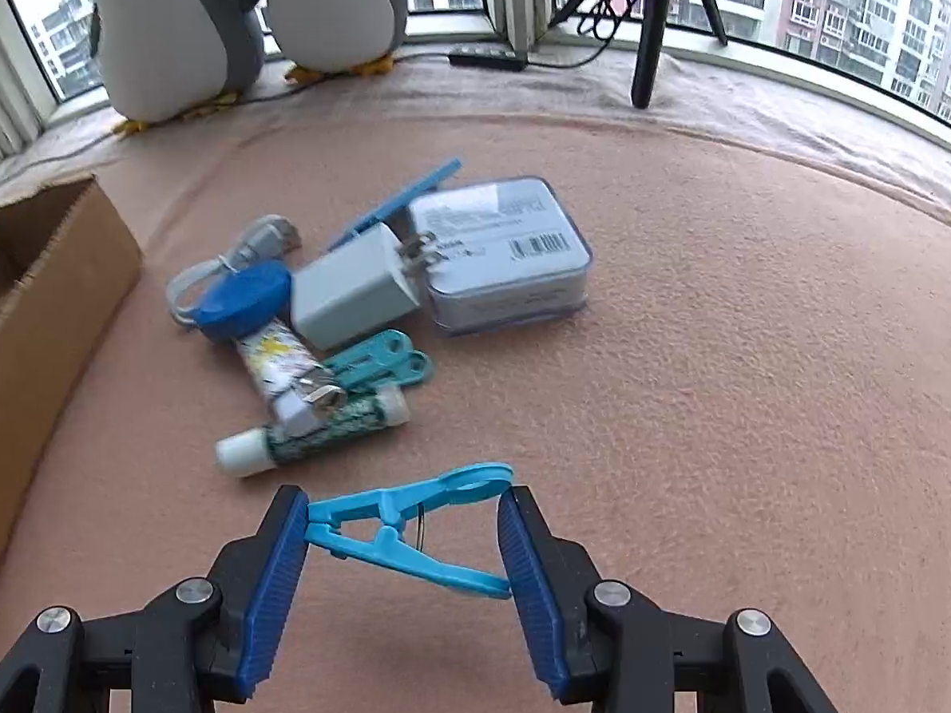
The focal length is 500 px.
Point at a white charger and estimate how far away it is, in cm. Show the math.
Position in the image: (355, 288)
Edges: (292, 325), (405, 263)
Apparent span = sqrt((405 - 292)^2 + (325 - 263)^2) = 129 px
Physical span ≈ 5.1 cm
Depth = focal length * physical span / apparent span = 500 * 5.1 / 129 = 19.8 cm
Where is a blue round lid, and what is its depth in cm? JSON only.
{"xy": [243, 299], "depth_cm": 20.3}
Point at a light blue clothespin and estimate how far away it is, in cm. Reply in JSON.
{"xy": [392, 535], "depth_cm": 11.0}
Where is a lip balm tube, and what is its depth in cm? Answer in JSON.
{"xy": [318, 435], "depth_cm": 17.1}
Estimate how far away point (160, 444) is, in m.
0.196
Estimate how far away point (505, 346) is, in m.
0.198
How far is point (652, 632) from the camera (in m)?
0.062
